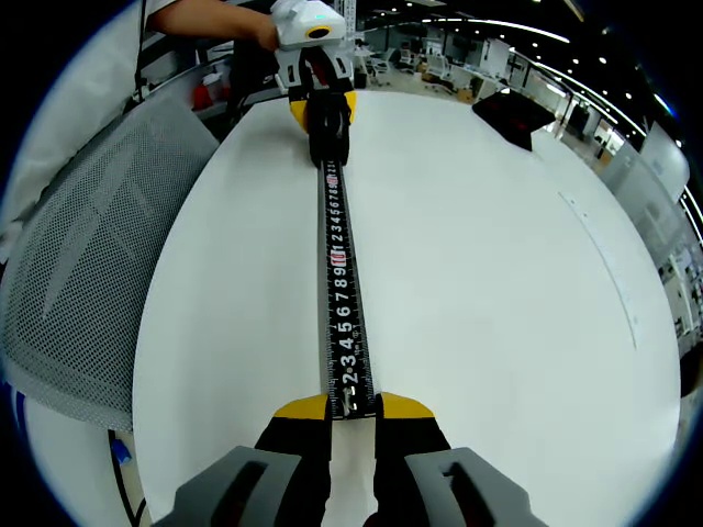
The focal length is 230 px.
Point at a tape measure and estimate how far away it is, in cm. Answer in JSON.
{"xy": [349, 381], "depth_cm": 11.4}
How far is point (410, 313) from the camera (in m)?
0.154
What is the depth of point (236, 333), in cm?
14.0
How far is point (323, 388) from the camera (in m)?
0.125
